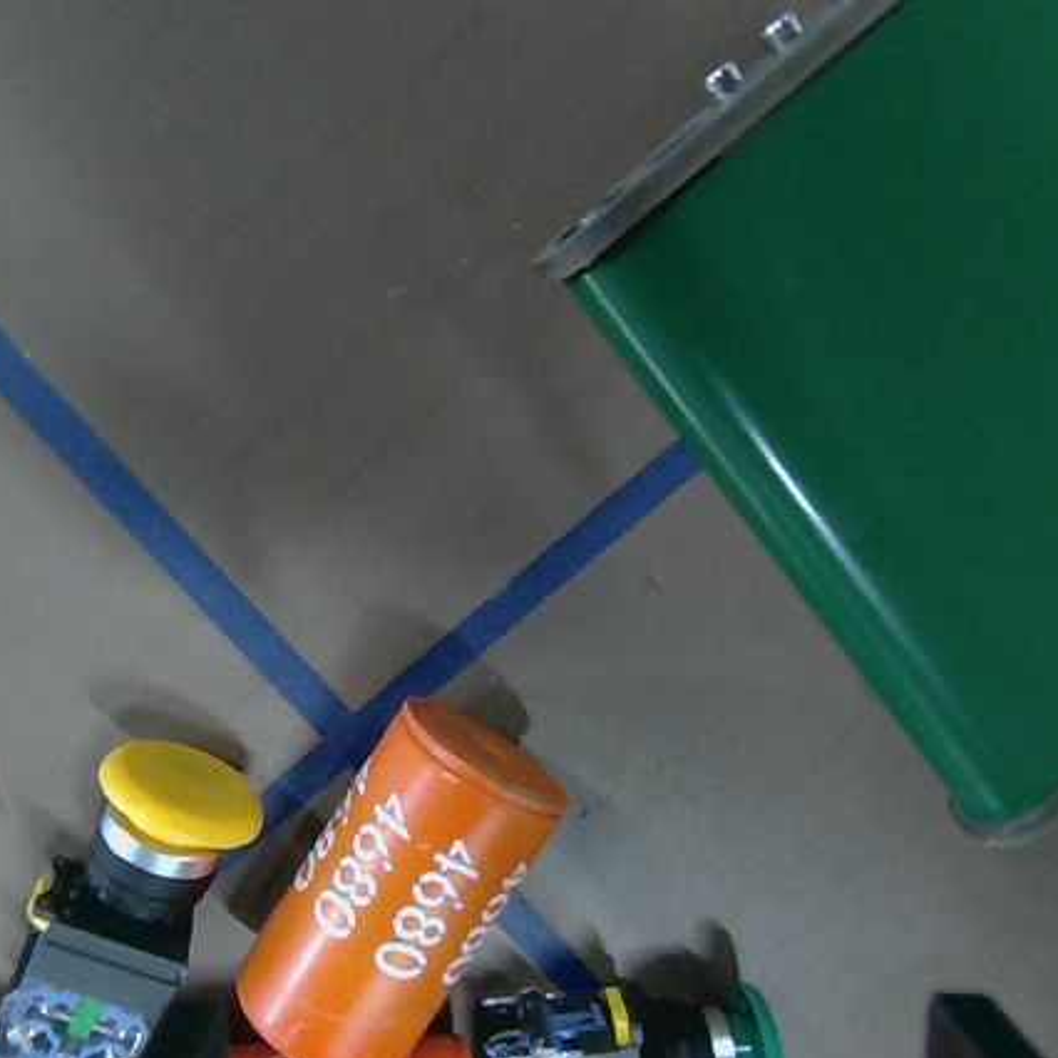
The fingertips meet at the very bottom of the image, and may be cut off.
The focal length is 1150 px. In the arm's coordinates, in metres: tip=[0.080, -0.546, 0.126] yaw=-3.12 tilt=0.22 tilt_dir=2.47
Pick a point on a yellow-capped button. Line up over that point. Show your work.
Yellow-capped button: pixel (180, 795)
Spot straight below the gripper: (487, 786)
Gap right in the image: about -0.065 m
Gap up in the image: about -0.010 m
Image right, in the arm's axes = (cos(yaw), sin(yaw)) = (cos(-3.12), sin(-3.12)) = (-1.000, -0.022)
Image up, in the arm's axes = (-sin(yaw), cos(yaw)) = (0.022, -1.000)
Move = gap right * image right + gap up * image up = -0.065 * (-1.000, -0.022) + (-0.010) * (0.022, -1.000) = (0.065, 0.011) m
Target = tip + move = (0.080, -0.546) + (0.065, 0.011) = (0.145, -0.535) m
Length of the move = sqrt(0.065^2 + 0.011^2) = 0.066 m
Already lined up (within 0.02 m)? 0.066 >= 0.02, so no
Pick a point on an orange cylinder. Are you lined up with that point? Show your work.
Orange cylinder: pixel (440, 825)
Spot straight below the gripper: (487, 786)
Gap right in the image: about -0.009 m
Gap up in the image: about -0.008 m
Image right, in the arm's axes = (cos(yaw), sin(yaw)) = (cos(-3.12), sin(-3.12)) = (-1.000, -0.022)
Image up, in the arm's axes = (-sin(yaw), cos(yaw)) = (0.022, -1.000)
Move = gap right * image right + gap up * image up = -0.009 * (-1.000, -0.022) + (-0.008) * (0.022, -1.000) = (0.009, 0.008) m
Target = tip + move = (0.080, -0.546) + (0.009, 0.008) = (0.089, -0.538) m
Length of the move = sqrt(0.009^2 + 0.008^2) = 0.012 m
Lined up (within 0.02 m)? 0.012 < 0.02, so yes
